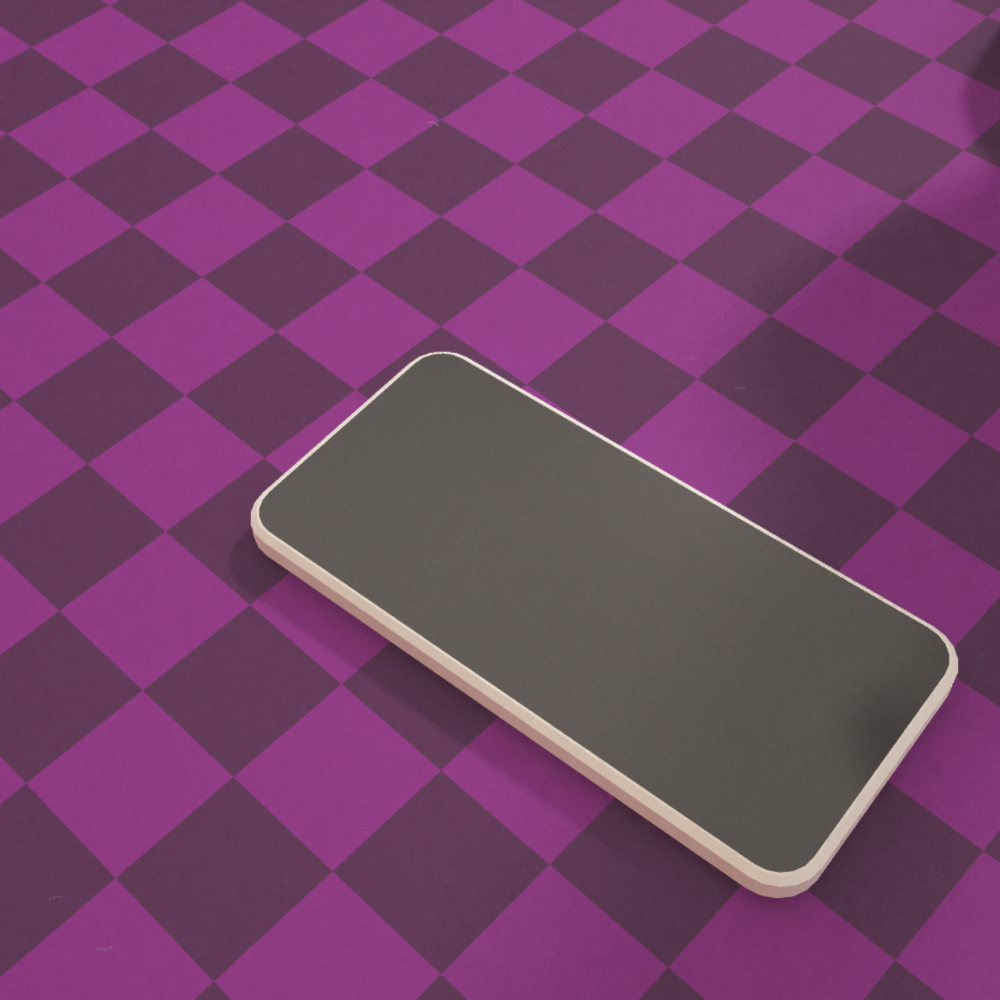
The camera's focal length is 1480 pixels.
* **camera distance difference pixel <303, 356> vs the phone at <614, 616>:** 5.9cm.
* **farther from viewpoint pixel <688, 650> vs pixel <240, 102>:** Pixel <240, 102>.
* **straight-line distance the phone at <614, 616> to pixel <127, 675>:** 10.1cm.
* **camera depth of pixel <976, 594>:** 31.5cm.
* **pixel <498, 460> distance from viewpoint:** 33.0cm.
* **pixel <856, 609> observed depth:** 30.3cm.
